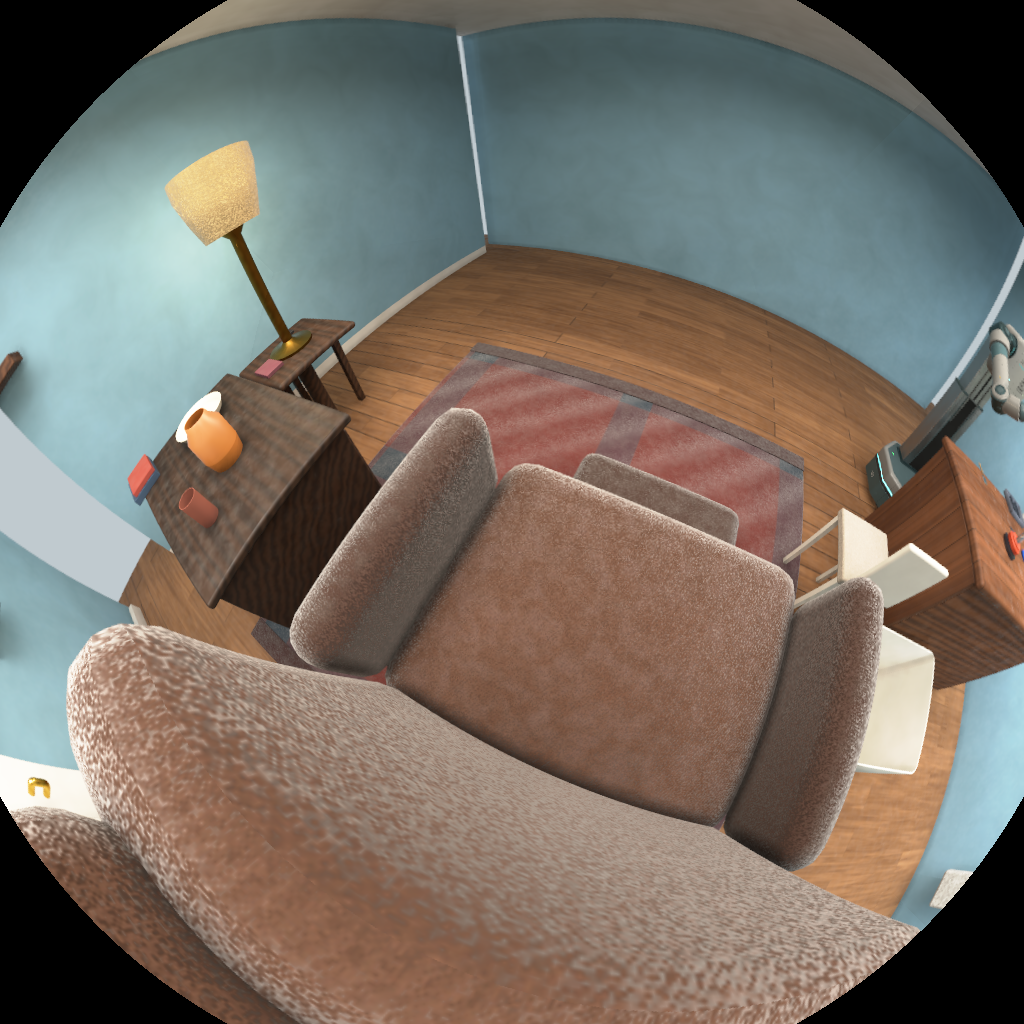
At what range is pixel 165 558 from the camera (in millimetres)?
1552

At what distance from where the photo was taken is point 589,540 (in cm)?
87.3

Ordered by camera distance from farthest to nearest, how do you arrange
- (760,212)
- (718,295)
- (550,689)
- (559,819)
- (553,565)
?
1. (718,295)
2. (760,212)
3. (553,565)
4. (550,689)
5. (559,819)

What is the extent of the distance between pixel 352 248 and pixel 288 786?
9.309ft

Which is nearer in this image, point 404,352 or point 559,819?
point 559,819

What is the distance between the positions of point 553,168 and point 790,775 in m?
4.25

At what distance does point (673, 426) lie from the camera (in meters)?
1.68

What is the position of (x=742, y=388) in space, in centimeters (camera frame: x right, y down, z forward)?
(148.8, -79.7, 184.6)

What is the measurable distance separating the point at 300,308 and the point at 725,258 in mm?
3555

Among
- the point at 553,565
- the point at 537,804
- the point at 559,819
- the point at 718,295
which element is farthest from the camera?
the point at 718,295

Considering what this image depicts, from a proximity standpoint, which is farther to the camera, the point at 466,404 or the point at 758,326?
the point at 758,326

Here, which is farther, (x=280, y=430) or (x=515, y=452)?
(x=515, y=452)

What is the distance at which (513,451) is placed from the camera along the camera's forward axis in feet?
5.44

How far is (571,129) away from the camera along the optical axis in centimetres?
179.3

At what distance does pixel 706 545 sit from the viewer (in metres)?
0.84

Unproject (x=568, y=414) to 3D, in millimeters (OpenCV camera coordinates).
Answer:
(291, -502, 1755)

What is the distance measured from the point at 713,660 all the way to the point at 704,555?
0.27 m

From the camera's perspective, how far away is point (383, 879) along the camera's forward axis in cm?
10.9

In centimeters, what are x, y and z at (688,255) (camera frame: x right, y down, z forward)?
(167.8, -243.9, 243.9)

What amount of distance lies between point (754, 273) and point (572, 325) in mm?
2040

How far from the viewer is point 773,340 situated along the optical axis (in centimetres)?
214.6

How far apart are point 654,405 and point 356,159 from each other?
2617 mm

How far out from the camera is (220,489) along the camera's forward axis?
0.81 meters
